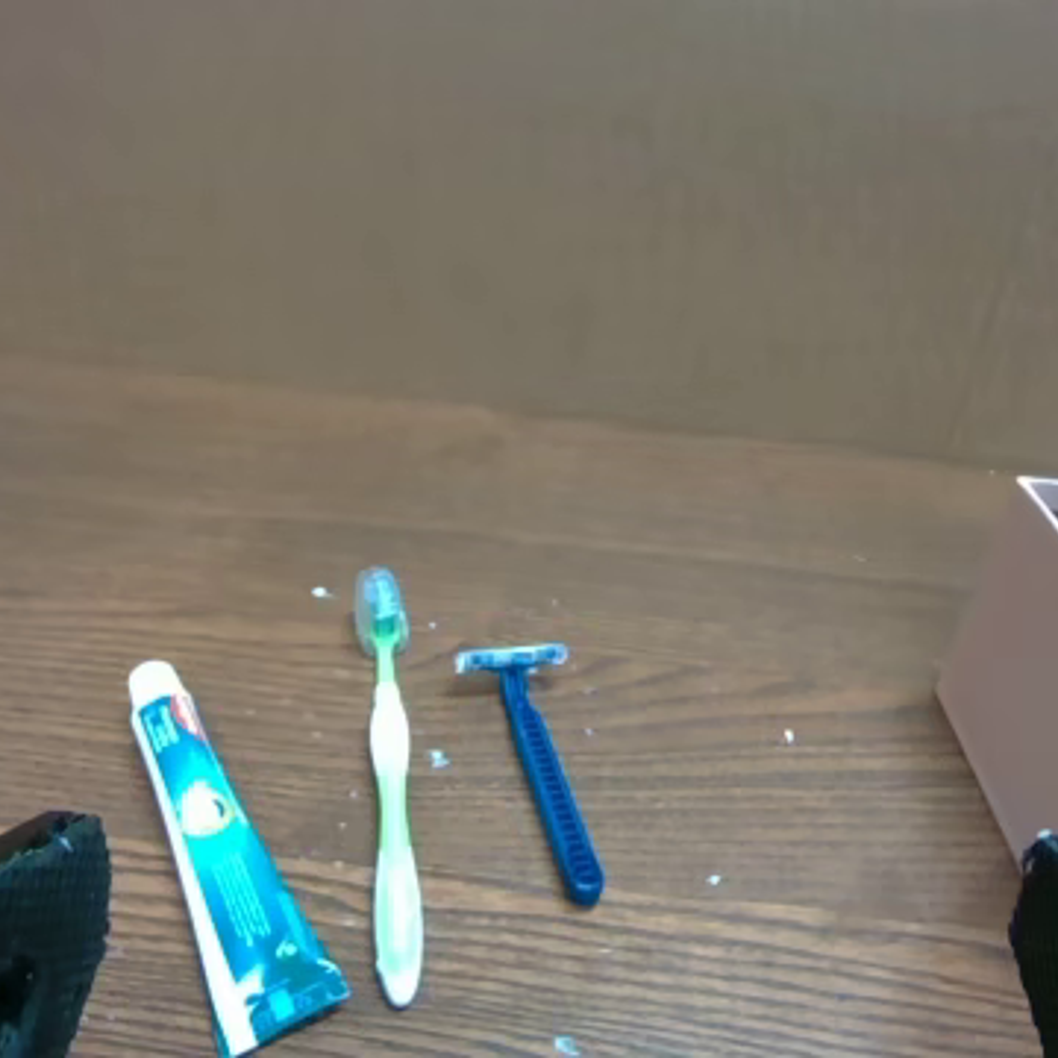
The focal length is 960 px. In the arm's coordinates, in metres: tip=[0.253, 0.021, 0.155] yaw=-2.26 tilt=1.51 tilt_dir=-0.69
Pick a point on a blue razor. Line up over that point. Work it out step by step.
Blue razor: pixel (504, 659)
Going straight down, the gripper lands: below the picture
Gap right in the picture ≈ -0.002 m
Gap up in the picture ≈ 0.232 m
Picture right, in the arm's axes = (cos(yaw), sin(yaw)) = (cos(-2.26), sin(-2.26)) = (-0.636, -0.772)
Picture up, in the arm's axes = (-sin(yaw), cos(yaw)) = (0.772, -0.636)
Move = gap right × picture right + gap up × picture up = -0.002 × (-0.636, -0.772) + 0.232 × (0.772, -0.636) = (0.180, -0.146) m
Target = tip + move = (0.253, 0.021) + (0.180, -0.146) = (0.433, -0.125) m
Length of the move = √(0.180² + (-0.146)²) = 0.232 m
Already lined up (within 0.02 m)? 0.232 ≥ 0.02, so no
